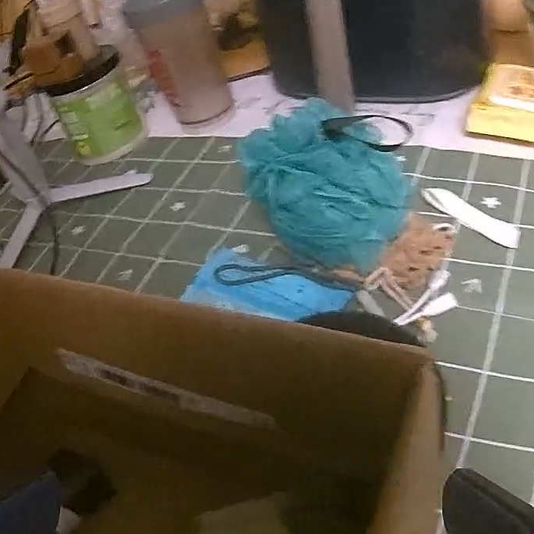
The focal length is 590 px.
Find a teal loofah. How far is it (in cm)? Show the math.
Position in the image: (333, 197)
Edges: (255, 131), (389, 242)
Apparent size = sqrt((389 - 255)^2 + (242 - 131)^2) = 174 px
Real size: about 12.4 cm
Distance from the camera = focal length * real size / apparent size = 590 * 12.4 / 174 = 42.0 cm
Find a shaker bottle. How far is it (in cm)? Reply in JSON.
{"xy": [164, 7], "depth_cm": 52.5}
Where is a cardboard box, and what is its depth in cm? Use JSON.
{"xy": [198, 407], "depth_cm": 26.6}
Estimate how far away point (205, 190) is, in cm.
56.8
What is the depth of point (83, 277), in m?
0.529
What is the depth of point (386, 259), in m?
0.416
